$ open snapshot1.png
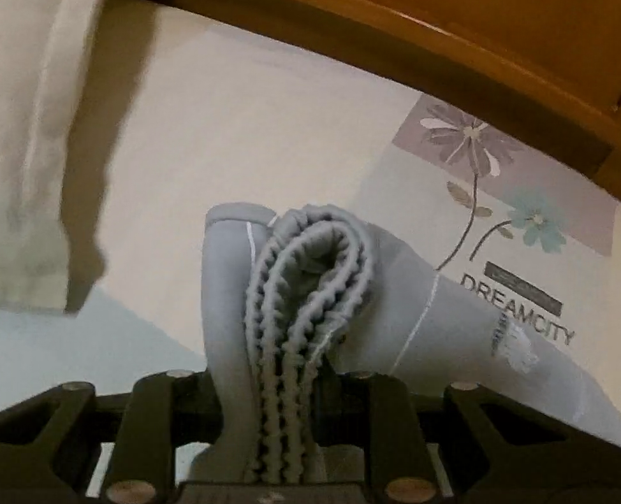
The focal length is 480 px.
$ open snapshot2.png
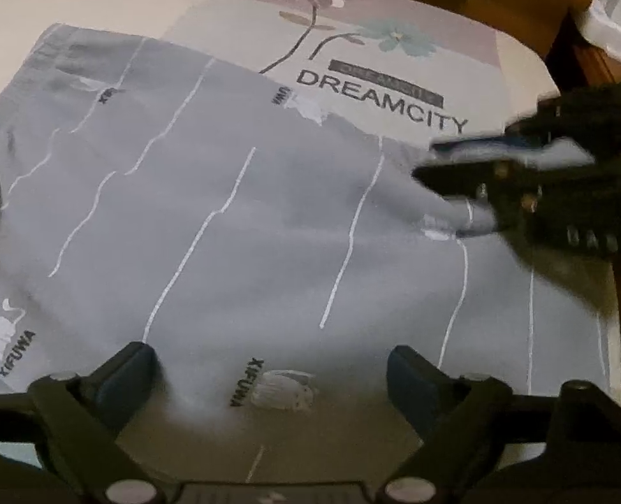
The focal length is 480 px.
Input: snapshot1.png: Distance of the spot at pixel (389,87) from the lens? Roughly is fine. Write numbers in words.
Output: Four hundred forty-four millimetres
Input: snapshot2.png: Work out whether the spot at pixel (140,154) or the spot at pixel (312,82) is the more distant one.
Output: The spot at pixel (312,82)
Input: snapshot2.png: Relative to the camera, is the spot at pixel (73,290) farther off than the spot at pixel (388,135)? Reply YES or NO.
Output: NO
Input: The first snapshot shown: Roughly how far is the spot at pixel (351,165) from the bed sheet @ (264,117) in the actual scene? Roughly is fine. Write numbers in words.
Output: Ninety-three millimetres
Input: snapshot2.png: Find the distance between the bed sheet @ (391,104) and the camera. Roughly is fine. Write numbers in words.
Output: Two hundred sixty millimetres
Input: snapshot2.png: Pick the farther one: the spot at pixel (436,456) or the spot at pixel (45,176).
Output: The spot at pixel (45,176)
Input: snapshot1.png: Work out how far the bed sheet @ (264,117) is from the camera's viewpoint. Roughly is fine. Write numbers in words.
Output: Four hundred seven millimetres
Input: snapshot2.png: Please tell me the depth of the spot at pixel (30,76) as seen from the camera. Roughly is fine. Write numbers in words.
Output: One hundred eighty-one millimetres
